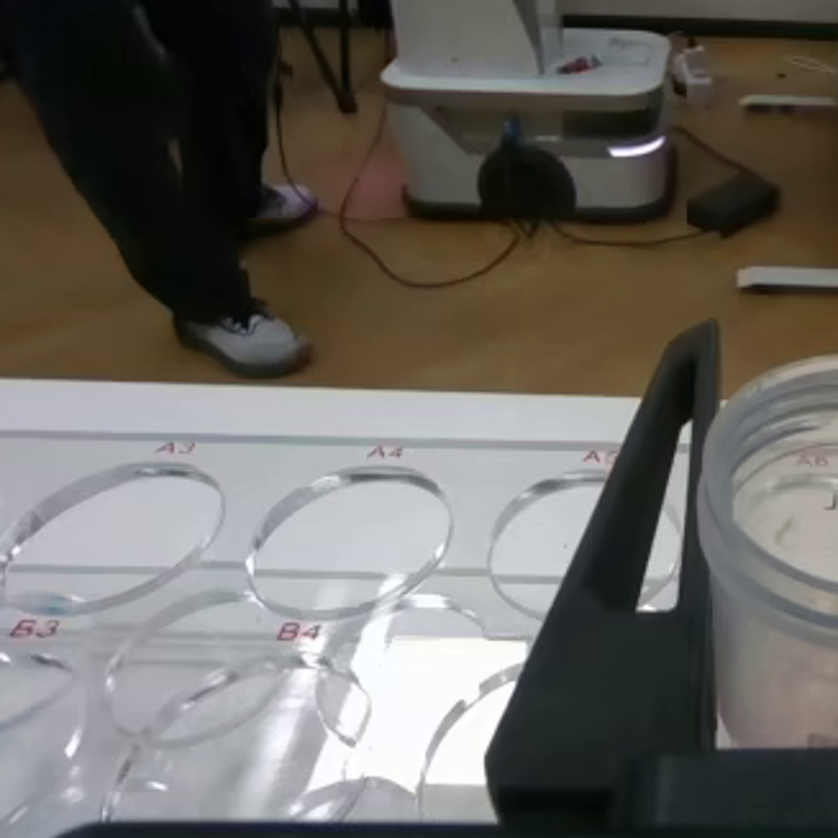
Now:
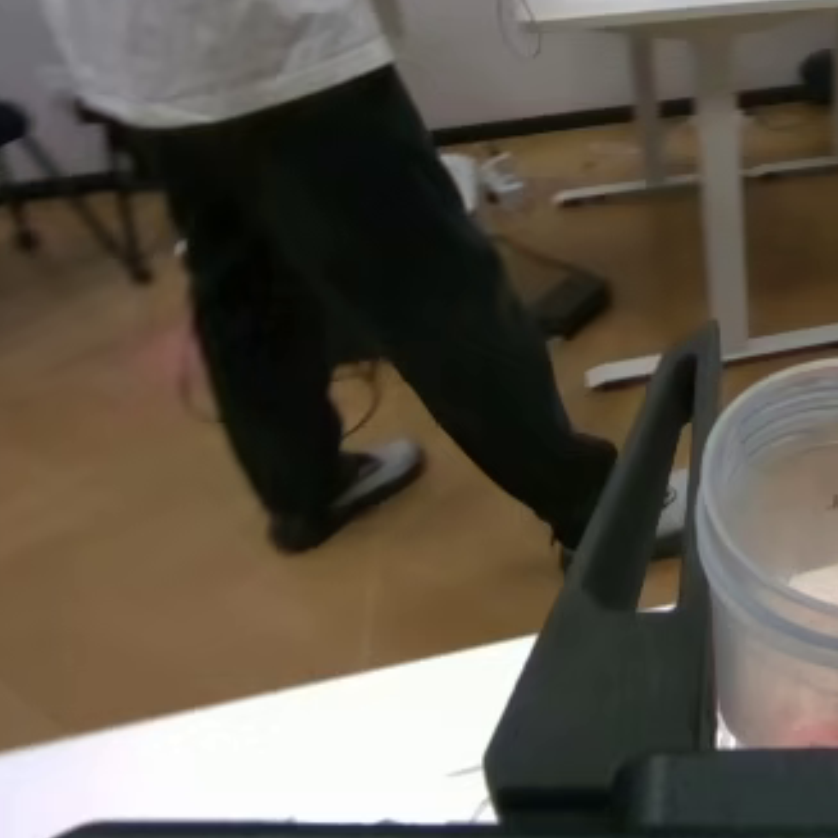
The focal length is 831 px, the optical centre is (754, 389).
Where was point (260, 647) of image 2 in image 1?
hidden
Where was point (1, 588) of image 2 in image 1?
[180, 353]
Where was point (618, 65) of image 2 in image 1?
out of view
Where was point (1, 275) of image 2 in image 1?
hidden
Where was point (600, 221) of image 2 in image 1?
[782, 131]
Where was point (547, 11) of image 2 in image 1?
out of view
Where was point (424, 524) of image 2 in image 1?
[553, 380]
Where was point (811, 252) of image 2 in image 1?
out of view
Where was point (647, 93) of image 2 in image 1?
out of view
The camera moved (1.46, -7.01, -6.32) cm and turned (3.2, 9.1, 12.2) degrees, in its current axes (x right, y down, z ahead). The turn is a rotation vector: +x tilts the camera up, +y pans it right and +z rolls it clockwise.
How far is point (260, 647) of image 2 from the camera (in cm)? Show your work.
In image 1: hidden, so can't triangulate
Depth by eye ~ 118.3 cm
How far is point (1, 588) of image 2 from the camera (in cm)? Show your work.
In image 1: (180, 353)
Lens distortion: too large to triangulate
Depth by eye ~ 129.9 cm
